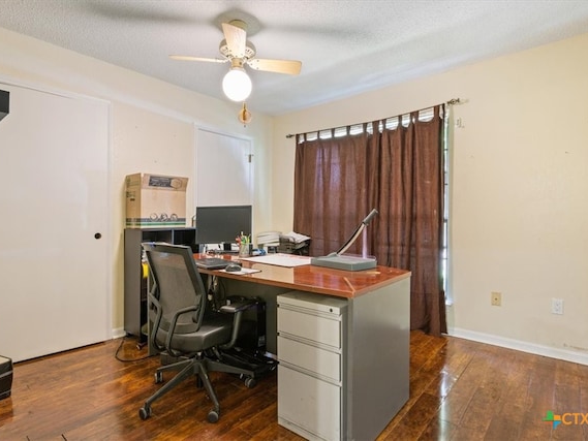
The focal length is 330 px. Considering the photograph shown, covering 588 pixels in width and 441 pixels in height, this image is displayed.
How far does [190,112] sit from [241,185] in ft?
3.43

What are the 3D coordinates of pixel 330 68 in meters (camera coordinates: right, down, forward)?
(0.34, -1.42, 3.11)

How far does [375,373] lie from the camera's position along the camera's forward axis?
168 centimetres

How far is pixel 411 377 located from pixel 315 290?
1.25 meters

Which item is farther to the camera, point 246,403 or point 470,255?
point 470,255

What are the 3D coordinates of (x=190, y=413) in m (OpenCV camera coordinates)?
(-0.58, 1.09, 1.90)

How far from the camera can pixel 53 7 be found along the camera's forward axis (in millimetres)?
2254

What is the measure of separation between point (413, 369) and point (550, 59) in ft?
8.68

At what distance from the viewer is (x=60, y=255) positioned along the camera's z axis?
9.20 feet

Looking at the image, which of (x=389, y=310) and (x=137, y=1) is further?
(x=137, y=1)

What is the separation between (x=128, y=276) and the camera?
123 inches

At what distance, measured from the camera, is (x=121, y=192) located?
3.15m

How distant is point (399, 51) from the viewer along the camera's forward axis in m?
2.74

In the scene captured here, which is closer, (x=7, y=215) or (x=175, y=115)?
(x=7, y=215)

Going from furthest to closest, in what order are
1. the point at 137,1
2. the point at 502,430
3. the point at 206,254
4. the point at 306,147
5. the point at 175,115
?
the point at 306,147
the point at 175,115
the point at 206,254
the point at 137,1
the point at 502,430

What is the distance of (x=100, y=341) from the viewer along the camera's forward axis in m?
3.02

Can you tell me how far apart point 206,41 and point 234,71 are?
64 cm

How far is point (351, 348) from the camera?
152 cm

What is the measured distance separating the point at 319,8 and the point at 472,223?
7.14ft

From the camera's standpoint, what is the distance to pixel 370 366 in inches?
64.5

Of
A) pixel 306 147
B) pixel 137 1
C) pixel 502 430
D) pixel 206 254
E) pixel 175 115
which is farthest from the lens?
pixel 306 147

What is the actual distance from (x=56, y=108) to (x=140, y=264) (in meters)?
1.43

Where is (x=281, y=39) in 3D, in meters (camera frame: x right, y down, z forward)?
(-0.09, -1.41, 2.61)
